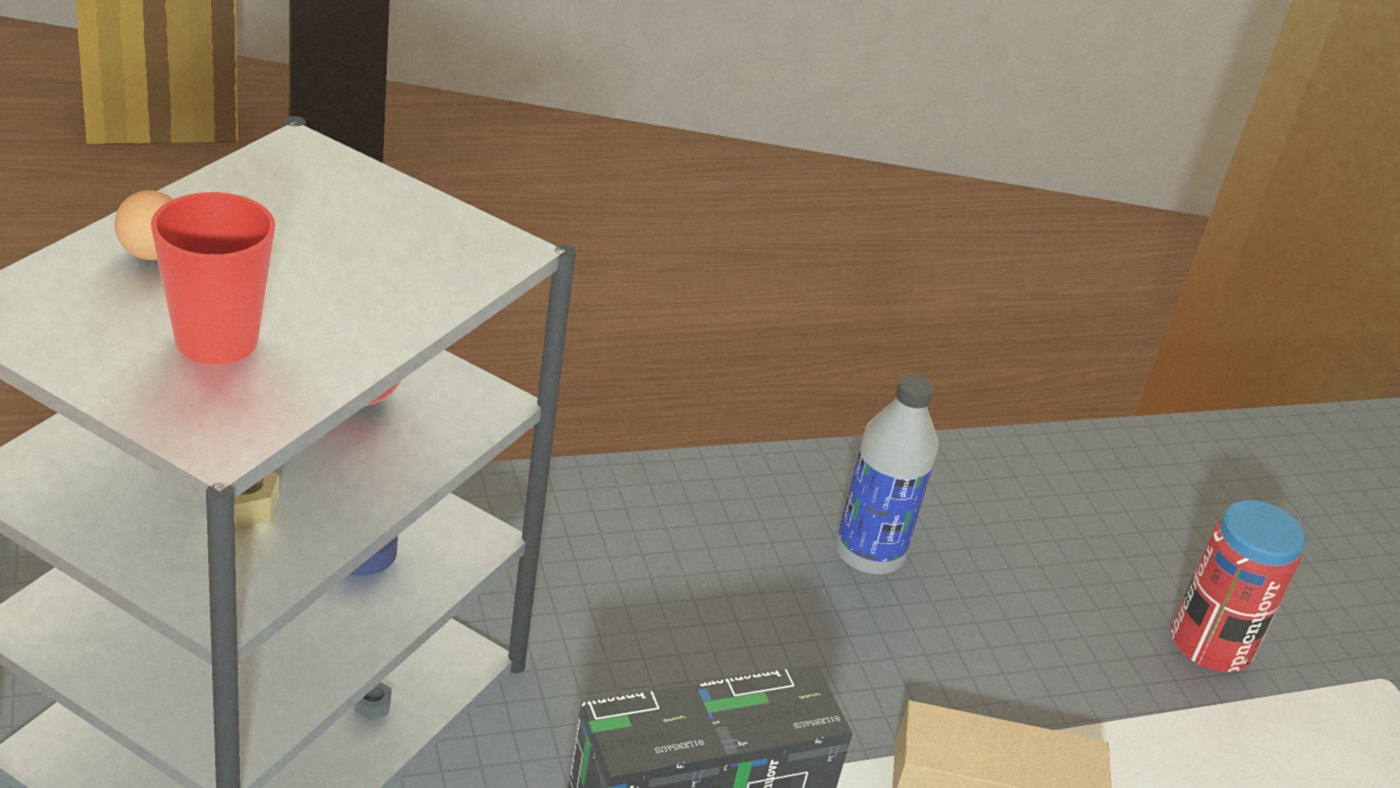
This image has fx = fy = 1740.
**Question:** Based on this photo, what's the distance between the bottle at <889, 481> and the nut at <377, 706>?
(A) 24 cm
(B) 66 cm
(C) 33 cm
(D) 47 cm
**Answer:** D

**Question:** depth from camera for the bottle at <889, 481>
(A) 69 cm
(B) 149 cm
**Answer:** B

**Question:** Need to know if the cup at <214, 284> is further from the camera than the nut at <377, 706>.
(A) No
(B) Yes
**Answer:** A

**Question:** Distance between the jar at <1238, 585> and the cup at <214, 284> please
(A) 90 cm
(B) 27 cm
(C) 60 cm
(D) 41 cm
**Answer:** A

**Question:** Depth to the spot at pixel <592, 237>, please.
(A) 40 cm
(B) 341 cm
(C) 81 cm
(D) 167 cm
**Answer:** B

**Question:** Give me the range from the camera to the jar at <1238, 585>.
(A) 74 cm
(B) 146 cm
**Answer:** B

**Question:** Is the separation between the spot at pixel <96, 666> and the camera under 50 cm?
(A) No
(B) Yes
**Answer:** A

